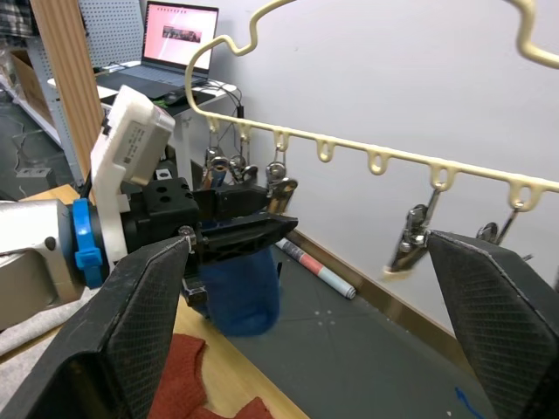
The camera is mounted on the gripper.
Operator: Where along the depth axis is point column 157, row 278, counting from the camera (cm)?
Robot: about 7.9 cm
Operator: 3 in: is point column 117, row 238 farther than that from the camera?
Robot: yep
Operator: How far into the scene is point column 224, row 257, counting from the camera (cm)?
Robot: about 20.7 cm
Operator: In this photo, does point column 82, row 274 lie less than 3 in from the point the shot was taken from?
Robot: nope
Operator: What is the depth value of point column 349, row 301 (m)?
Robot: about 1.256 m
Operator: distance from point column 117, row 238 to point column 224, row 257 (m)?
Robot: about 0.062 m
